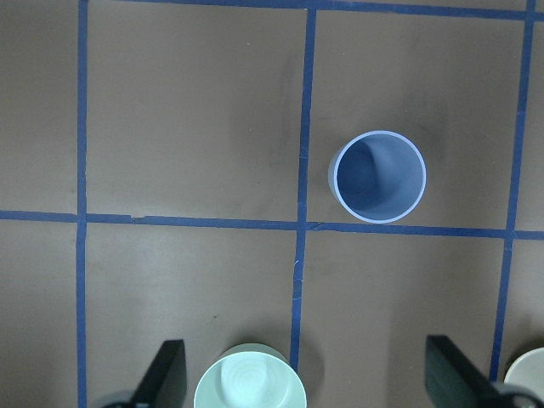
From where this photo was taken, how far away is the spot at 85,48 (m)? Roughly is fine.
Depth: 0.42 m.

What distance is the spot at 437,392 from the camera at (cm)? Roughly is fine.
The depth is 13 cm.

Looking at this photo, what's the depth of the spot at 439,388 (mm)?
Approximately 134 mm.

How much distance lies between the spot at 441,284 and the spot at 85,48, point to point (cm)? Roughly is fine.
They're about 47 cm apart.

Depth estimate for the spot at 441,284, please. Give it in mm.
Maybe 447 mm.

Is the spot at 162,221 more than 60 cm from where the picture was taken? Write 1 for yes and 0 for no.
0

